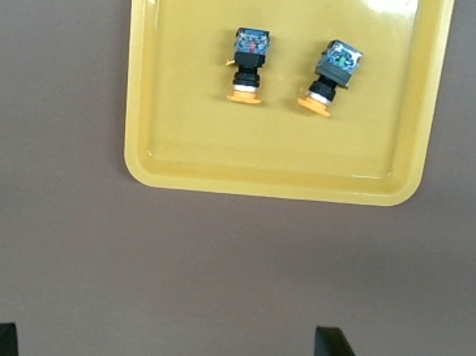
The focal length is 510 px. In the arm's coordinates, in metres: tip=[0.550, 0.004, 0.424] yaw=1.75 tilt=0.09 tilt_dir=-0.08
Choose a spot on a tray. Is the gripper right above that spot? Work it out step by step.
Tray: pixel (142, 74)
Where the gripper would land: (199, 131)
Offset right in the picture ≈ -0.060 m
Offset up in the picture ≈ 0.067 m
Picture right, in the arm's axes = (cos(yaw), sin(yaw)) = (cos(1.75), sin(1.75)) = (-0.178, 0.984)
Picture up, in the arm's axes = (-sin(yaw), cos(yaw)) = (-0.984, -0.178)
Move = offset right × picture right + offset up × picture up = -0.060 × (-0.178, 0.984) + 0.067 × (-0.984, -0.178) = (-0.055, -0.071) m
New position = tip + move = (0.550, 0.004) + (-0.055, -0.071) = (0.495, -0.067) m
Length of the move = √((-0.055)² + (-0.071)²) = 0.090 m
Lined up (within 0.02 m)? 0.090 ≥ 0.02, so no
